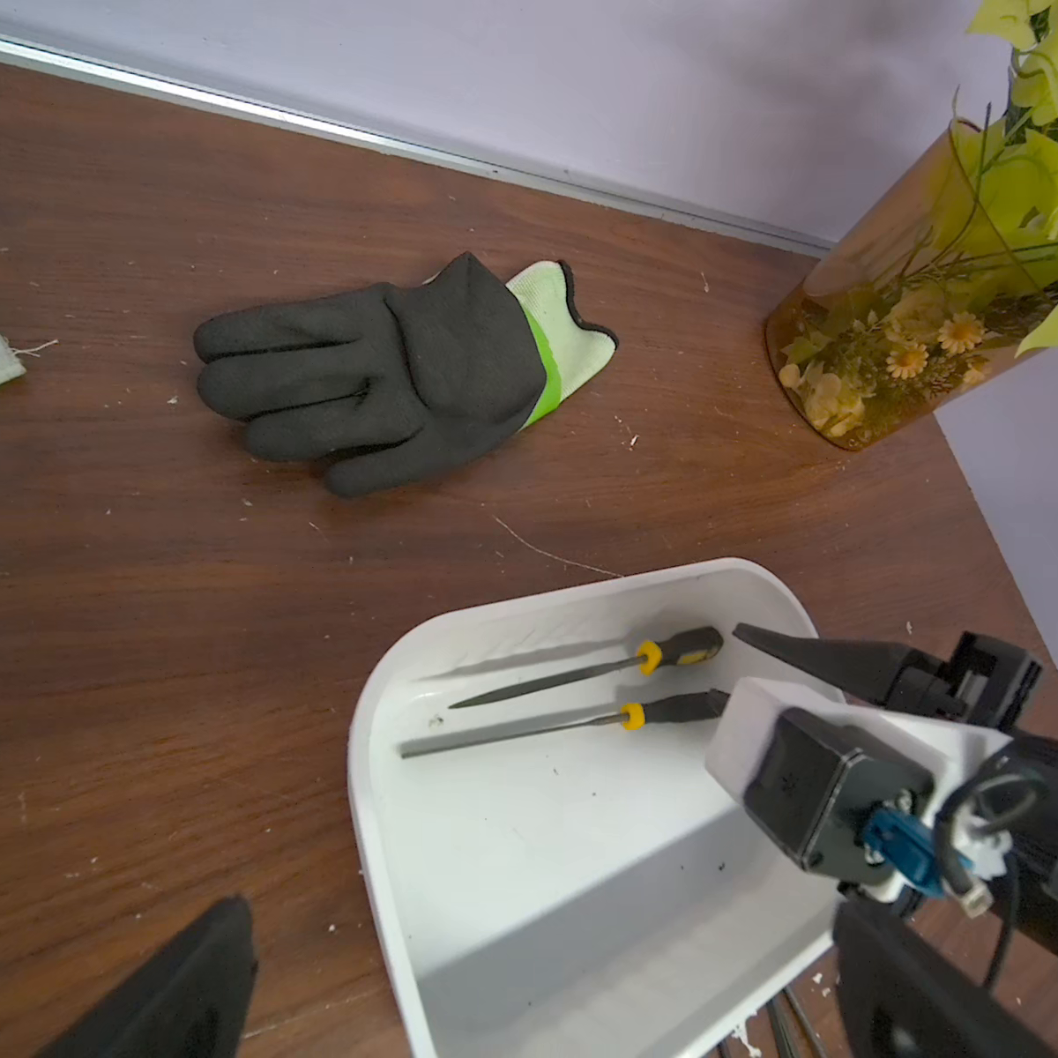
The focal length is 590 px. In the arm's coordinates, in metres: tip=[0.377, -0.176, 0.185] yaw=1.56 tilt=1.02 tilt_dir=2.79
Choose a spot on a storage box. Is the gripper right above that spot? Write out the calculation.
Storage box: pixel (366, 806)
Going straight down, the gripper lands at: (376, 902)
Offset right in the picture ≈ -0.007 m
Offset up in the picture ≈ 0.024 m
Picture right, in the arm's axes = (cos(yaw), sin(yaw)) = (cos(1.56), sin(1.56)) = (0.011, 1.000)
Picture up, in the arm's axes = (-sin(yaw), cos(yaw)) = (-1.000, 0.011)
Move = offset right × picture right + offset up × picture up = -0.007 × (0.011, 1.000) + 0.024 × (-1.000, 0.011) = (-0.024, -0.007) m
Goal = tip + move = (0.377, -0.176) + (-0.024, -0.007) = (0.353, -0.183) m
Length of the move = √((-0.024)² + (-0.007)²) = 0.025 m
Lined up (within 0.02 m)? 0.025 ≥ 0.02, so no
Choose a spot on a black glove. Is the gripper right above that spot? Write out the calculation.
Black glove: pixel (384, 376)
Going straight down, the gripper lands at: (376, 902)
Offset right in the picture ≈ -0.012 m
Offset up in the picture ≈ 0.215 m
Picture right, in the arm's axes = (cos(yaw), sin(yaw)) = (cos(1.56), sin(1.56)) = (0.011, 1.000)
Picture up, in the arm's axes = (-sin(yaw), cos(yaw)) = (-1.000, 0.011)
Move = offset right × picture right + offset up × picture up = -0.012 × (0.011, 1.000) + 0.215 × (-1.000, 0.011) = (-0.215, -0.010) m
Goal = tip + move = (0.377, -0.176) + (-0.215, -0.010) = (0.162, -0.186) m
Length of the move = √((-0.215)² + (-0.010)²) = 0.215 m
Lined up (within 0.02 m)? 0.215 ≥ 0.02, so no
